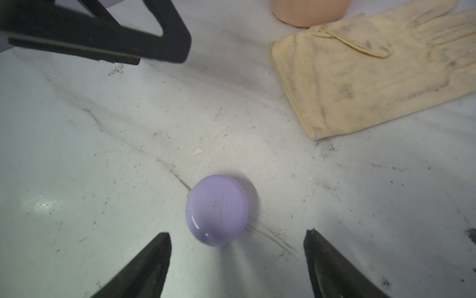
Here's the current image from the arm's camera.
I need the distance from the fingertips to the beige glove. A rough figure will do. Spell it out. twenty-one centimetres
